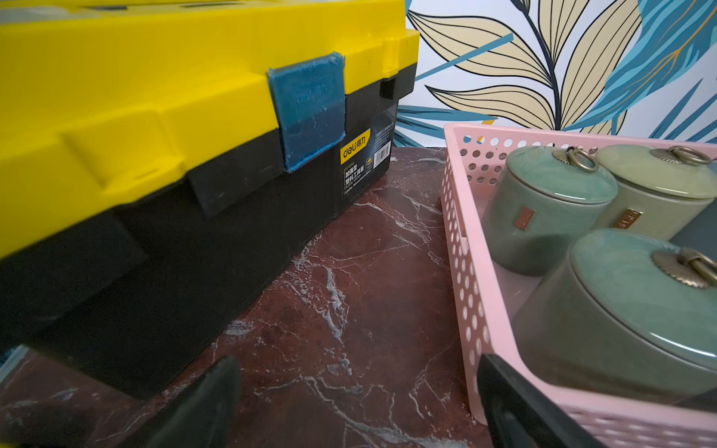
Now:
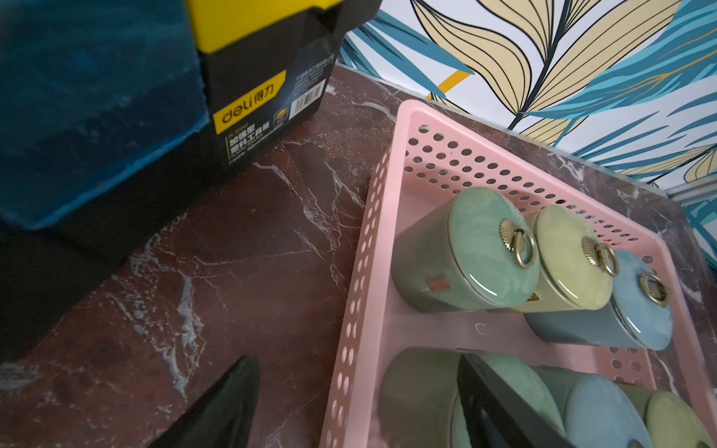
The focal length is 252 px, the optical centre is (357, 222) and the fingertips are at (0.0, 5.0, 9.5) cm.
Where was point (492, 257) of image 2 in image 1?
[556, 171]
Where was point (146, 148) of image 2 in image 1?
[326, 141]
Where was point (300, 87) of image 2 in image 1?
[378, 143]
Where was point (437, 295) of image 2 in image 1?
[527, 231]
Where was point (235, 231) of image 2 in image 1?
[353, 240]
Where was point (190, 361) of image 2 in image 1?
[341, 319]
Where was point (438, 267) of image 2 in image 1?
[517, 203]
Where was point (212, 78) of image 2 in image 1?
[347, 110]
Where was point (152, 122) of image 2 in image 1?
[329, 125]
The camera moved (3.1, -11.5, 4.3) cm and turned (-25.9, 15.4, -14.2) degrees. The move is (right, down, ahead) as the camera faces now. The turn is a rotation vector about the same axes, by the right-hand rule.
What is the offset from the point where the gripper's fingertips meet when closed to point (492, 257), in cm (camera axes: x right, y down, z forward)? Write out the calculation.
In image 1: (556, 171)
Lens distortion: small
Without the rotation = (556, 171) rotated by (25.9, -15.4, 14.2) degrees = (503, 100)
Parallax in y = 100 - 257 = -157 px
Pixels from centre = 100 - 222 = -122 px
Depth = (focal length * move down - pixels from centre * move ahead) / parallax = (252 * (-11.5) - (-122) * 4.3) / (-157) = (-2898 - (-524.6)) / (-157) = -2373.4 / (-157) = 15.1 cm
Right of the camera = (x - centre x) * depth / focal length = (492 - 357) * 15.1 / 252 = 8.1 cm
Down from the camera = (y - centre y) * depth / focal length = (257 - 222) * 15.1 / 252 = 2.1 cm
Offset = (right, down, depth) - fingertips = (8.1, 2.1, 15.1) - (0.0, 5.0, 9.5) = (8.1, -2.9, 5.6) cm
Between the fingers? no
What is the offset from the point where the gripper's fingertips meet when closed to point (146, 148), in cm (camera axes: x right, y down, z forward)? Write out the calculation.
In image 1: (326, 141)
Lens distortion: small
Without the rotation = (326, 141) rotated by (25.9, -15.4, 14.2) degrees = (278, -52)
Parallax in y = -52 - 148 = -200 px
Pixels from centre = -52 - 222 = -274 px
Depth = (focal length * move down - pixels from centre * move ahead) / parallax = (252 * (-11.5) - (-274) * 4.3) / (-200) = (-2898 - (-1178.2)) / (-200) = -1719.8 / (-200) = 8.6 cm
Right of the camera: about -7.3 cm
Down from the camera: about -2.4 cm
Offset = (right, down, depth) - fingertips = (-7.3, -2.4, 8.6) - (0.0, 5.0, 9.5) = (-7.3, -7.4, -0.9) cm
Between the fingers? no
